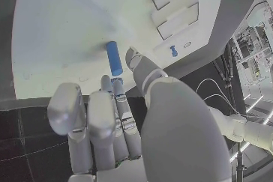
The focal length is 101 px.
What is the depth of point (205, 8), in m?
0.137
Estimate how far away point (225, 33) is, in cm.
26.4
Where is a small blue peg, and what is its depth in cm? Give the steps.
Position in the image: (114, 58)
Edges: (110, 41), (118, 75)
Apparent size = √((118 − 110)² + (75 − 41)²) = 35 px
Real size ≈ 4.4 cm
Distance = focal length × real size / apparent size = 101 × 4.4 / 35 = 12.7 cm
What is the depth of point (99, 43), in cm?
13.1
